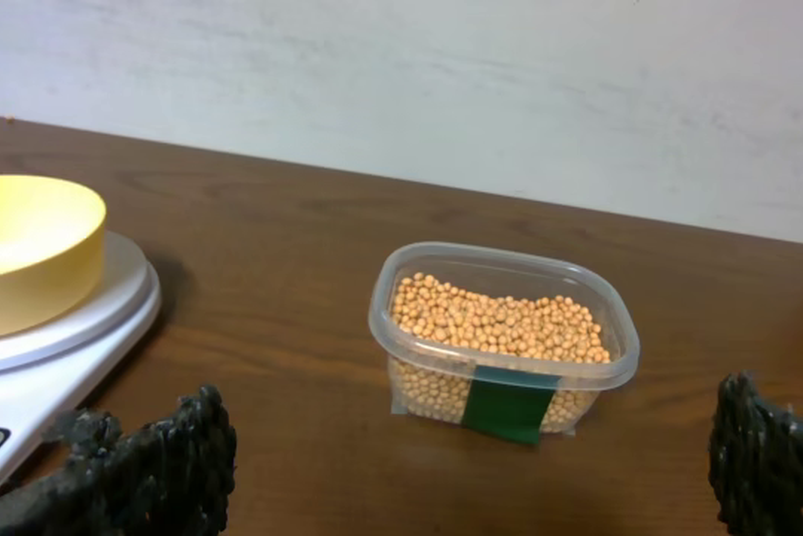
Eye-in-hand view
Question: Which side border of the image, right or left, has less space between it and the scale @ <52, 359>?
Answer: Left

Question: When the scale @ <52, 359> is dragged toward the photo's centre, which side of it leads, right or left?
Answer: Right

